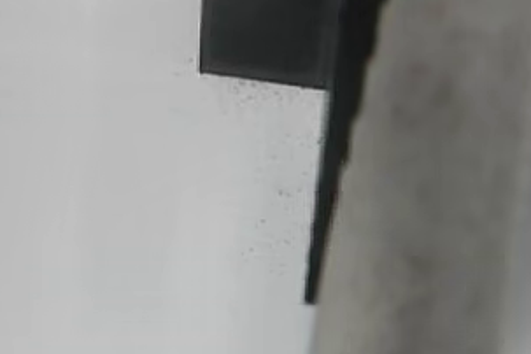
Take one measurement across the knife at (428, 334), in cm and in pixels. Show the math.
True size ≈ 1.6 cm
Opposite edges: (315, 316), (497, 346)
Apparent size = √((497 - 315)² + (346 - 316)²) = 184 px
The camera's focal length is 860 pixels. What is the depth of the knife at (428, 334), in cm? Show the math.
Depth = focal length · true size / apparent size = 860 · 1.6 / 184 = 7.5 cm
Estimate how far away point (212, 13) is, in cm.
19.4
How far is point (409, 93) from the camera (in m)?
0.069
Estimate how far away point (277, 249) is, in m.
0.224
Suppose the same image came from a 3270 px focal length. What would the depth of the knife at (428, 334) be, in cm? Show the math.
Depth = focal length · true size / apparent size = 3270 · 1.6 / 184 = 28.4 cm
